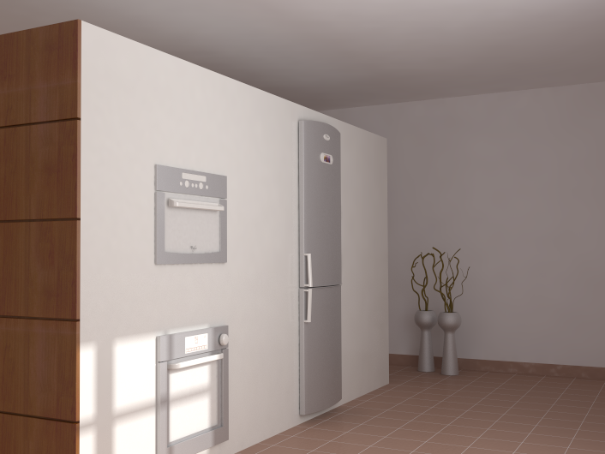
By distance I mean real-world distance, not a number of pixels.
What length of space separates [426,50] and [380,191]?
1212mm

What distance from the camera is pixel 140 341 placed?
10.8ft

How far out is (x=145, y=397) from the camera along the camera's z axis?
3.33 meters

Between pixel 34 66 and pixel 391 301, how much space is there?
488 centimetres

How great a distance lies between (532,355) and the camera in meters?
6.77

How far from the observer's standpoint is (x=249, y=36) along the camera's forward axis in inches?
198

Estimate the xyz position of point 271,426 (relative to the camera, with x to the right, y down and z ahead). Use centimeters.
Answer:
(-18, 115, 439)

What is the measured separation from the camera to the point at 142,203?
11.0ft

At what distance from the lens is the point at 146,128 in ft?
11.1

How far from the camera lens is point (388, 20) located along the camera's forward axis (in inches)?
186

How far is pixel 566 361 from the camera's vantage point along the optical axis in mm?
6652

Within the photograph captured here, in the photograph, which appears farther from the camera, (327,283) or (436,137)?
(436,137)

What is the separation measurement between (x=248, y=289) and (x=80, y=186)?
144 centimetres

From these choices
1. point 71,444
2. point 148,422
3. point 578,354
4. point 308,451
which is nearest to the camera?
point 71,444

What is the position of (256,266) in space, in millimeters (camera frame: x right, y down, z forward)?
(-259, 224, 4267)

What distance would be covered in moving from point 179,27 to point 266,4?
2.30 feet

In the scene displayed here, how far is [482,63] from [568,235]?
5.84 feet

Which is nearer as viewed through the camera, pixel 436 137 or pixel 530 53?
pixel 530 53

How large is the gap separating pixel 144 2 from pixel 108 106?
1395 millimetres

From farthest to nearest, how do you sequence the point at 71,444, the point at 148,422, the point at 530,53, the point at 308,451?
the point at 530,53, the point at 308,451, the point at 148,422, the point at 71,444

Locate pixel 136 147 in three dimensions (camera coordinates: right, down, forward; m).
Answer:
(-0.73, -0.35, 3.31)

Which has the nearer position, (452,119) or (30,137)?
(30,137)

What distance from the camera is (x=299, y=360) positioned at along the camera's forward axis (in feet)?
15.6
